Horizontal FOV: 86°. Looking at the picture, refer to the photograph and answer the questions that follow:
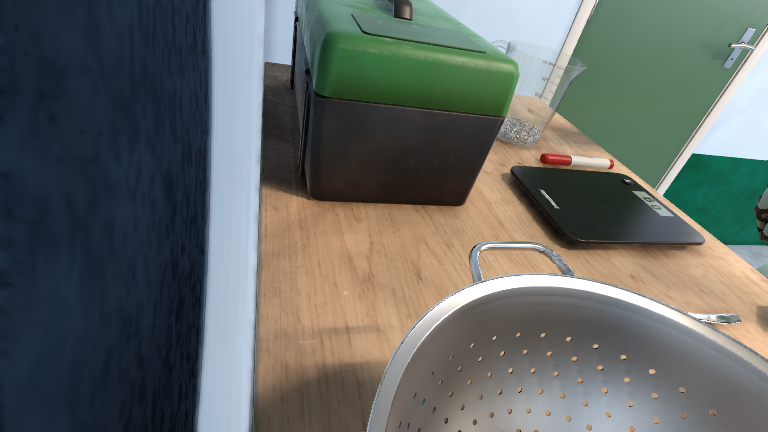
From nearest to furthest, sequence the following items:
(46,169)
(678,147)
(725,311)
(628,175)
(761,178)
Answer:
(46,169), (725,311), (628,175), (678,147), (761,178)

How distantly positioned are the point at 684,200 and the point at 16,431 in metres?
2.57

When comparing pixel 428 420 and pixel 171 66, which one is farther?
pixel 171 66

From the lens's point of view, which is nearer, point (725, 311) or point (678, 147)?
point (725, 311)

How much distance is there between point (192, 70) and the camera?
2.035 ft

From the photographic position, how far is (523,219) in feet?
1.71

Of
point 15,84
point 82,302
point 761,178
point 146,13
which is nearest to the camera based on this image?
point 15,84

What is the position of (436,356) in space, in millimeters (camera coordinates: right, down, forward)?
(27, 71, 210)

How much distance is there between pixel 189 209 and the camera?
63.1cm

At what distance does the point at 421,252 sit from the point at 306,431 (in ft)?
0.70

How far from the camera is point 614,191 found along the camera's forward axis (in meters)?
0.60

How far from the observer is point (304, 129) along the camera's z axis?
0.45m

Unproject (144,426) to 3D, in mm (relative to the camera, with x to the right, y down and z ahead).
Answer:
(-235, 207, 408)

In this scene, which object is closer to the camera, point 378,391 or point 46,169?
point 378,391

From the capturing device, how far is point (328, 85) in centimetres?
38.0

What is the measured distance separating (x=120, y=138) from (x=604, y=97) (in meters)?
1.75

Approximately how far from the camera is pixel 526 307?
23.9cm

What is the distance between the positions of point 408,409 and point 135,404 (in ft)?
1.00

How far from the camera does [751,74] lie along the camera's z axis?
5.608 ft

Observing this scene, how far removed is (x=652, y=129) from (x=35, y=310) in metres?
2.11

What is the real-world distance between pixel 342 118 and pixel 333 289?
164 mm

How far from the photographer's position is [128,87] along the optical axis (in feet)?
1.08

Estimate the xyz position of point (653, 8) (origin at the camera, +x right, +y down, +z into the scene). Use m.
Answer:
(0.941, -0.725, 1.451)
